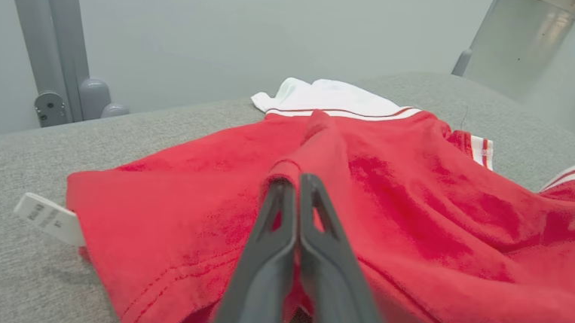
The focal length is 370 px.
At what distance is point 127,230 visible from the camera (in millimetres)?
150

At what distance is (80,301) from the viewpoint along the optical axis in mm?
140

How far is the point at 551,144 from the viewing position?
361mm

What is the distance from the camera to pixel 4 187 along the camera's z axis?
177 mm

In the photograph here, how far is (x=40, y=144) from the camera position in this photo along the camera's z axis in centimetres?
20.6

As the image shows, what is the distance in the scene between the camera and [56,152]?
0.203m

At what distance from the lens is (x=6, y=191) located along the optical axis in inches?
6.90

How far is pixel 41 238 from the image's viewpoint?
15.8cm
